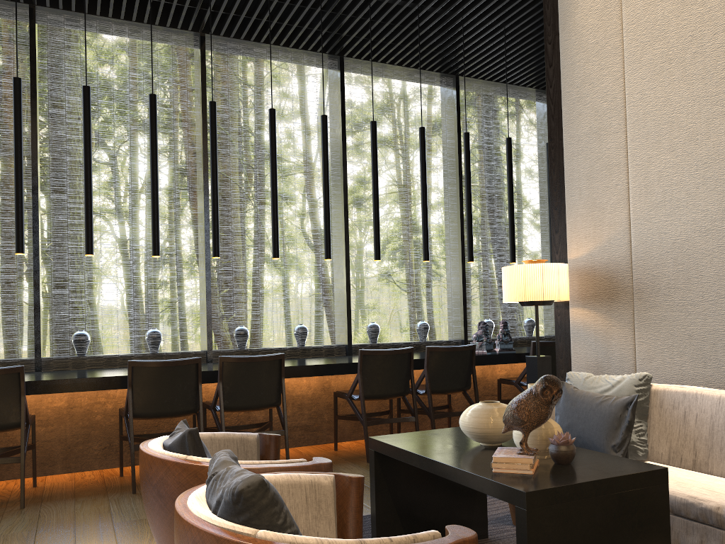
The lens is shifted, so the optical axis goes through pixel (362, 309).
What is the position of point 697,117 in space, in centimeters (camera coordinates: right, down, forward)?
(160, -91, 299)

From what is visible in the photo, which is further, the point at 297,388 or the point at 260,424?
the point at 297,388

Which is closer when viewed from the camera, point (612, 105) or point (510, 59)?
point (612, 105)

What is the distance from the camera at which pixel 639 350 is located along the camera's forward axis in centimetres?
332

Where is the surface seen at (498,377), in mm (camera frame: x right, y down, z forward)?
(1330, 664, 6115)

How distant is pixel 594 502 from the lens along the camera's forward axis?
1.88 metres

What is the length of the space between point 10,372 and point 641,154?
12.3 ft

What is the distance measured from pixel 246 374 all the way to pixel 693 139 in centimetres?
298

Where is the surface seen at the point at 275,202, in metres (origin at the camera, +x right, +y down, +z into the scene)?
(-0.73, -0.89, 5.24)

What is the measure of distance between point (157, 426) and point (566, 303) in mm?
3099

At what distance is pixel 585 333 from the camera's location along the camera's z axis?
367cm

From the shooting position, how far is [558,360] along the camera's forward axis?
3.84m

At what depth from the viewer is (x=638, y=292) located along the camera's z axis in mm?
3314

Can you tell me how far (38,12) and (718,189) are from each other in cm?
579

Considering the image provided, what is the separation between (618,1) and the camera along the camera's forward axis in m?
3.41

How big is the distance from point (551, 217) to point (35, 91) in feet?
15.2

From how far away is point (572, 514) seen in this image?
6.05 ft

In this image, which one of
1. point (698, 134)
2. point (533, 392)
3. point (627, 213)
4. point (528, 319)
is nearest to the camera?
point (533, 392)

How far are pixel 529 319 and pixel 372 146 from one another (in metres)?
3.48

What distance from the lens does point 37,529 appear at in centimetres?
324

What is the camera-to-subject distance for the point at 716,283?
2.92 meters

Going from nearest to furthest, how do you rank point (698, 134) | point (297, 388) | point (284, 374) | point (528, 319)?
point (698, 134)
point (284, 374)
point (297, 388)
point (528, 319)

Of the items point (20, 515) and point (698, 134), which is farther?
point (20, 515)
